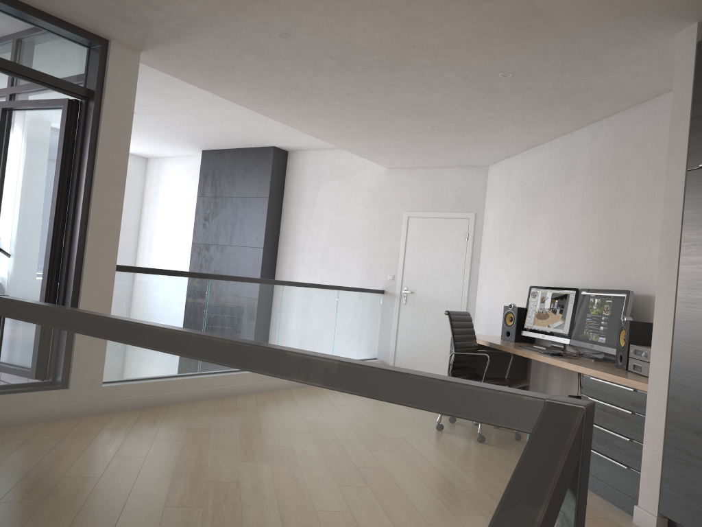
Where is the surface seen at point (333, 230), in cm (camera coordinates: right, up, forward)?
(-24, 45, 844)

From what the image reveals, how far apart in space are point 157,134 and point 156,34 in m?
4.81

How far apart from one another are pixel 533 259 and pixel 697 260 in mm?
2887

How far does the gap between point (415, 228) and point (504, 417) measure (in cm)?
696

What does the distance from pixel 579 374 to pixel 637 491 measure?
1.69m

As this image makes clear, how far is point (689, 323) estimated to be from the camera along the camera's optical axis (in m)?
3.07

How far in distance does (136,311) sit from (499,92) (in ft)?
10.8

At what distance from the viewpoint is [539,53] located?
12.6ft

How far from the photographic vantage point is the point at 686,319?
10.1ft

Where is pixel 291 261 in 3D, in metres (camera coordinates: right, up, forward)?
(-0.87, 0.03, 8.82)

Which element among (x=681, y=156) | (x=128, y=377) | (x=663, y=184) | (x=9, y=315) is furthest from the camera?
(x=663, y=184)

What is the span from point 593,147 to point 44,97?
4.54 m

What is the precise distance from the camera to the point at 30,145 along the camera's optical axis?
4.52 meters

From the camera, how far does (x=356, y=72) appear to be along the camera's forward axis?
452cm

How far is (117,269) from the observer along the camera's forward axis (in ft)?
15.1

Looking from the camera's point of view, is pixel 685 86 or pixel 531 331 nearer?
pixel 685 86

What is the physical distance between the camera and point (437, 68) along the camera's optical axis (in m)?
4.29

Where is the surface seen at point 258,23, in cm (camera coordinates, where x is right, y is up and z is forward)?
(-58, 151, 382)

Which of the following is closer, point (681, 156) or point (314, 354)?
point (314, 354)

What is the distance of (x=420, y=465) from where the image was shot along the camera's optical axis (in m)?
0.92

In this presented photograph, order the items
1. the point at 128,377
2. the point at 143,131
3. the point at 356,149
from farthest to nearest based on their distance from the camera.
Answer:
1. the point at 143,131
2. the point at 356,149
3. the point at 128,377

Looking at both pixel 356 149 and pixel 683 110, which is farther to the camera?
pixel 356 149

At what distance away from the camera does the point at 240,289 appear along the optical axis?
18.8 feet
